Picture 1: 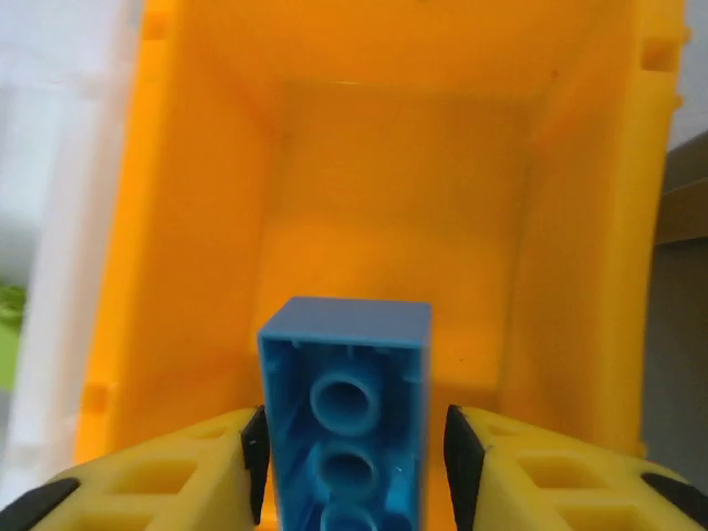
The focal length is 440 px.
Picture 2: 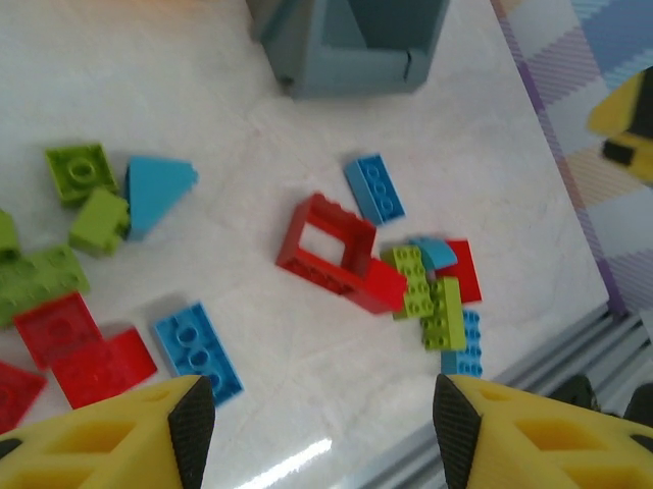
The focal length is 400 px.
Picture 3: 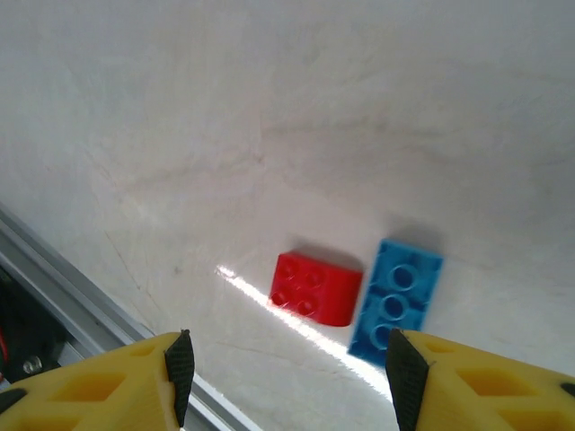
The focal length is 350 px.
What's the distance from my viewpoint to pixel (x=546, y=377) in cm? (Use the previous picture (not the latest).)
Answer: 45.7
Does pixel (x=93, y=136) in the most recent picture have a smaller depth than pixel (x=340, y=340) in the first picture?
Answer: No
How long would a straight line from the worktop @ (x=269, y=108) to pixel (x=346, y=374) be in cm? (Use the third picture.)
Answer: 17.0
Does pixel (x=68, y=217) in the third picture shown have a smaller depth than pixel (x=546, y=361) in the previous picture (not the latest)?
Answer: Yes
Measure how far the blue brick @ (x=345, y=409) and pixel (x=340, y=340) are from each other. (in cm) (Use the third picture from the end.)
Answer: 1.9
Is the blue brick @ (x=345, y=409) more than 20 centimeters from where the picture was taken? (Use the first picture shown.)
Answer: No
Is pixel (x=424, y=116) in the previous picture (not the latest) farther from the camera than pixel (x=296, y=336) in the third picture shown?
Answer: Yes
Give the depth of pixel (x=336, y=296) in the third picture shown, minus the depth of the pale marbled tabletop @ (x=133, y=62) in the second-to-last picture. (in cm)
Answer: -10.1
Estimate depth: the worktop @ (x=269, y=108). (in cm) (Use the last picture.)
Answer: 22.6
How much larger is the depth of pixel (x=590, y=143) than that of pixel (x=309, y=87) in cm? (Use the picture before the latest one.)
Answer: 29.5
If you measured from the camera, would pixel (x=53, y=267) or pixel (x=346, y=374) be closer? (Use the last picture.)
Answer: pixel (x=346, y=374)
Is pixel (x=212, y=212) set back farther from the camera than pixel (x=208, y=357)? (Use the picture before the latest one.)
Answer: Yes
